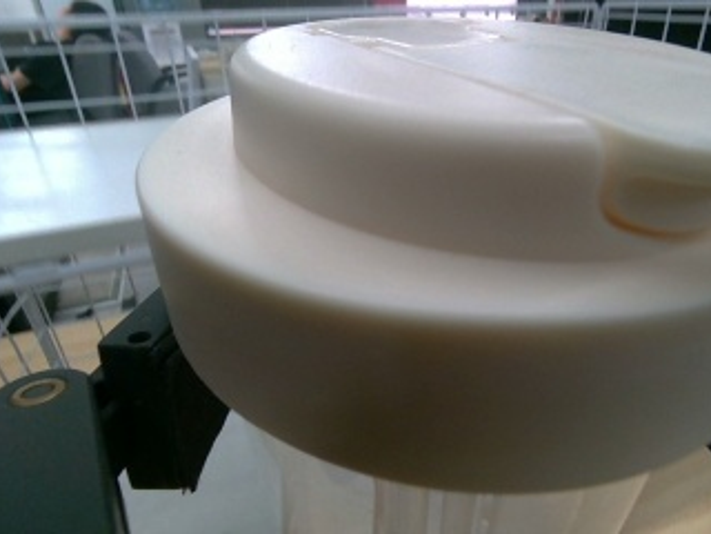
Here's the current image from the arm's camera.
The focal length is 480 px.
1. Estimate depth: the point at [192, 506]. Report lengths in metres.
0.28 metres.
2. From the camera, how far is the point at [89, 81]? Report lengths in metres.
2.88 metres.
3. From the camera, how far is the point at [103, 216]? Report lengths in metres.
0.15 metres.
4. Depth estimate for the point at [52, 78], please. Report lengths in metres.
2.77 metres.
